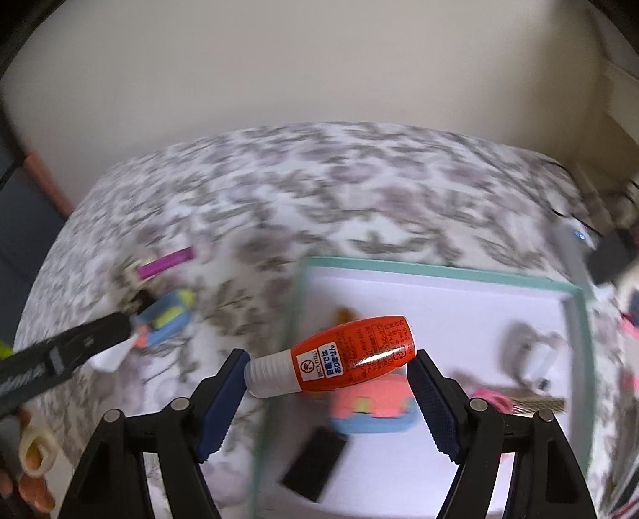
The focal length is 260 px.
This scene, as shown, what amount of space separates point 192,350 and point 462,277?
26.9cm

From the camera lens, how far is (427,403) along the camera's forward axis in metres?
0.08

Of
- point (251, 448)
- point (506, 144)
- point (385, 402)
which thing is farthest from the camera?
point (506, 144)

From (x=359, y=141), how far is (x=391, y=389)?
0.36m

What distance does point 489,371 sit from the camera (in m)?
0.17

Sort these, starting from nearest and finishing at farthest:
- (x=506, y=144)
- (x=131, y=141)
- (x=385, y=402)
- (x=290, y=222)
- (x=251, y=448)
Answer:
1. (x=385, y=402)
2. (x=251, y=448)
3. (x=290, y=222)
4. (x=506, y=144)
5. (x=131, y=141)

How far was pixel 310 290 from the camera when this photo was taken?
242 mm

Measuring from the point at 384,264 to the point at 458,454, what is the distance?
6.92 inches

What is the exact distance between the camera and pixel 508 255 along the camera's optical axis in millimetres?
230

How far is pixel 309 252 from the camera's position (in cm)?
27.1

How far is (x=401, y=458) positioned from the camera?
0.15 meters

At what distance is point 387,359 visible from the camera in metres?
0.10

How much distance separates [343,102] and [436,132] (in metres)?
0.17

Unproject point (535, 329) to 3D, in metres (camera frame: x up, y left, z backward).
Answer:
(-0.062, -0.210, -0.178)

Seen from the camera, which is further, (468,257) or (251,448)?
(468,257)

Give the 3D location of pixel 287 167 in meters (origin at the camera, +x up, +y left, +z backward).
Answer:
(0.138, 0.048, -0.366)

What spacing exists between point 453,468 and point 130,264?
0.47 meters

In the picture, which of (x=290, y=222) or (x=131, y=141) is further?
(x=131, y=141)

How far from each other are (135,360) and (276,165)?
333 mm

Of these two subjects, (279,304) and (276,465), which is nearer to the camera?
(276,465)

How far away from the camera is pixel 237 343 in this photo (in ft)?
0.74

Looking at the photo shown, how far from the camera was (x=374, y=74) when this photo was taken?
361mm

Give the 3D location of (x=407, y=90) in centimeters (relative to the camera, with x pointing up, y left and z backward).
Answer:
(30.5, -15.1, -36.7)
